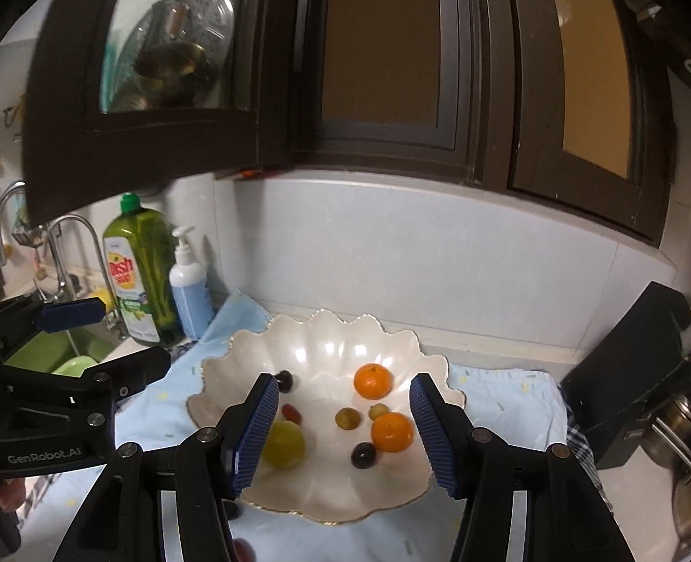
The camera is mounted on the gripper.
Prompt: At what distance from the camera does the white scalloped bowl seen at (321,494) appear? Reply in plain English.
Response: That's 21.3 centimetres.

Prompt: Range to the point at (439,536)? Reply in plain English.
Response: The point at (439,536) sits about 17.5 centimetres away.

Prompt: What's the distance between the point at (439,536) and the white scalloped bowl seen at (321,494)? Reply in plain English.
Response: 12.1 centimetres or so.

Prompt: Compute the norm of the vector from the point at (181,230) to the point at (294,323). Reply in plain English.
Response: approx 21.2 centimetres

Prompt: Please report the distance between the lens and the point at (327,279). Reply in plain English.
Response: The camera is 39.7 centimetres from the point at (327,279).

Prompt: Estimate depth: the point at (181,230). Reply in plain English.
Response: About 35.9 centimetres.

